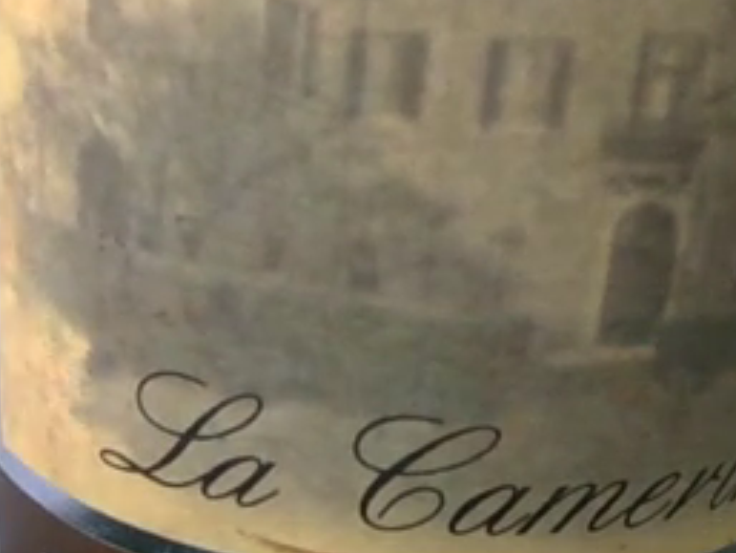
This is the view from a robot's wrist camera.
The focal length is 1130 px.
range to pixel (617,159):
6.2 centimeters
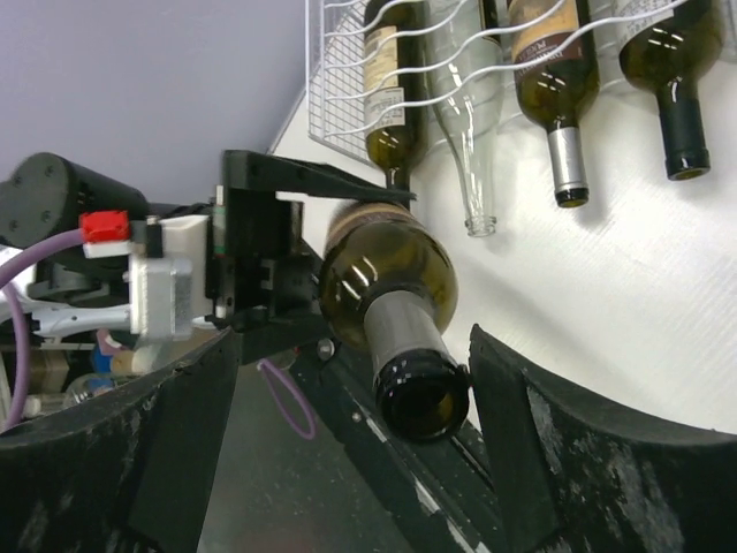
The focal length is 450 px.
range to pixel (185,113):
68.4 centimeters
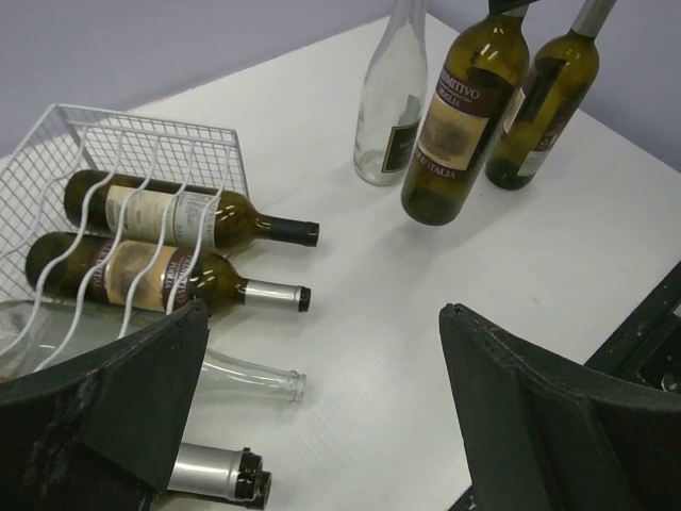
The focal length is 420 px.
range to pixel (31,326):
37.5 centimeters
